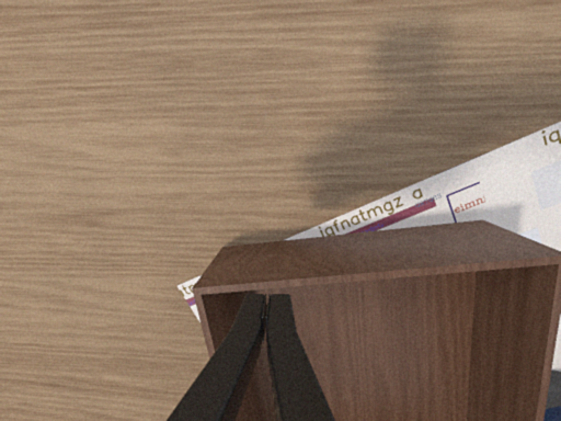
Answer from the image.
- For this photo, is point 172,333 or point 352,215 closer to the camera?
- point 352,215
- Let me know how far beyond point 256,252 point 343,348 sits along the viewing direction. Use centimetres.
- 4.3 cm
- For the log: distance between the bin at 402,322 and point 172,333? Use centimetres.
- 24.6 cm
- Give me the depth of the bin at 402,322. Use centimetres.
- 25.0 cm
- camera to point 46,4 distance pls
Use centimetres.
- 20.2 cm
- In this picture, how far from the camera is point 18,258? Use centimetres.
- 26.6 cm
- how far point 66,193 from point 343,348
Use centimetres.
- 32.0 cm
- distance from point 18,258 to point 46,4? Use centimetres.
- 24.4 cm
